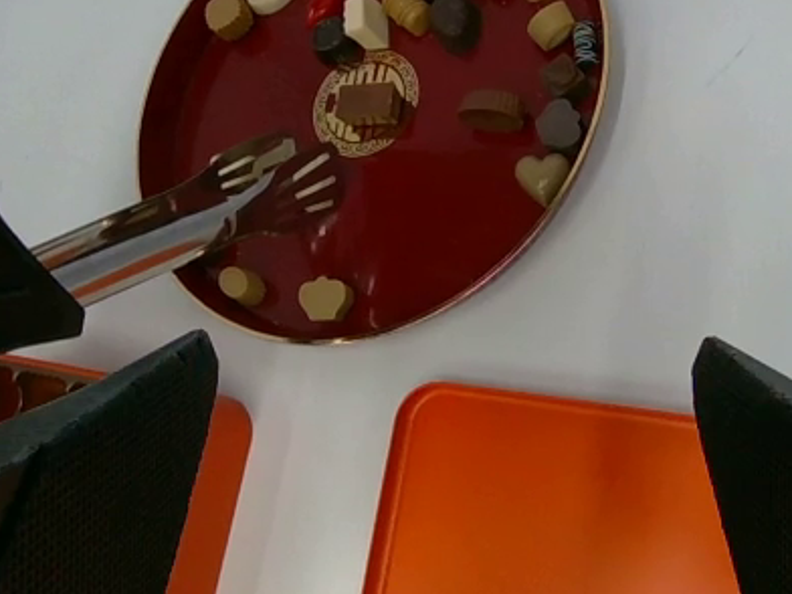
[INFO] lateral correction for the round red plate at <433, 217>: left
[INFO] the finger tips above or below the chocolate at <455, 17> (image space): below
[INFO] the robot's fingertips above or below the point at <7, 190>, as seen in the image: below
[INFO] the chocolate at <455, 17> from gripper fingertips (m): 0.333
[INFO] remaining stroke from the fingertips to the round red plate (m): 0.211
